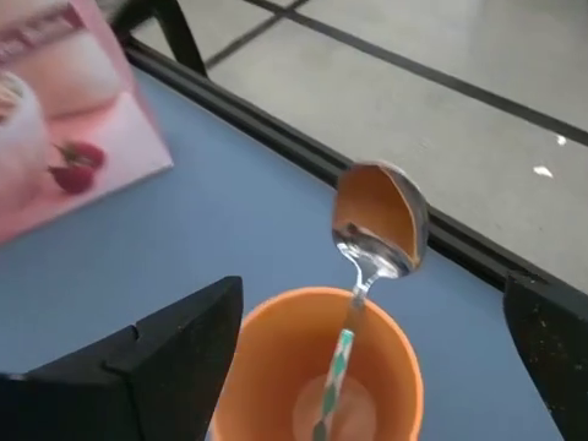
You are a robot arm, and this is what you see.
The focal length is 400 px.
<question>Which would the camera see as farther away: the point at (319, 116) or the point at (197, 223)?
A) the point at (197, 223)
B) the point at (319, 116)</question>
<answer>B</answer>
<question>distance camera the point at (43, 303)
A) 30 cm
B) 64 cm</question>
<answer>A</answer>
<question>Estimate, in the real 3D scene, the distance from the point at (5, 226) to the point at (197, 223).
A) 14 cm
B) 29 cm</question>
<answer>A</answer>
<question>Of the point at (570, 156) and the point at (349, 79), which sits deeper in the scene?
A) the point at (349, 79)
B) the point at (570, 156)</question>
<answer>A</answer>
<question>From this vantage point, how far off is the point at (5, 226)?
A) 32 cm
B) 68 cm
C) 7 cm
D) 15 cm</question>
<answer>A</answer>
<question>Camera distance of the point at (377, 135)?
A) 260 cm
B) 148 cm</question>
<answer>B</answer>
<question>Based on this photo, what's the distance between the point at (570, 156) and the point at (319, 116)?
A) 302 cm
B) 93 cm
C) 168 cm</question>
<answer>B</answer>
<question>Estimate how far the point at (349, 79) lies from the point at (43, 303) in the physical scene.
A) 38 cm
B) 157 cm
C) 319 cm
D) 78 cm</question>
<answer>B</answer>
